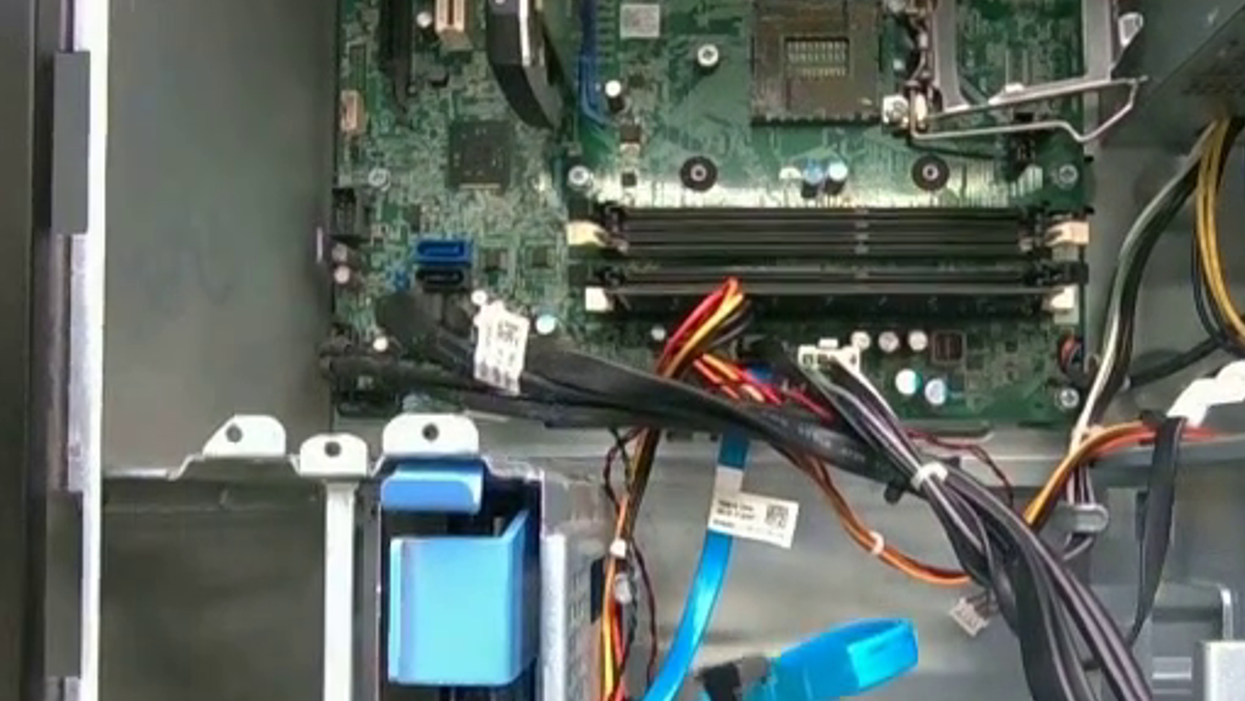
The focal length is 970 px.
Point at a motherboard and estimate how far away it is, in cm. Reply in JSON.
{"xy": [631, 94], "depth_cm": 31.7}
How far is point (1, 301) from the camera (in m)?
0.160
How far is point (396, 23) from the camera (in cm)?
31.2
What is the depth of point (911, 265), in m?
0.309
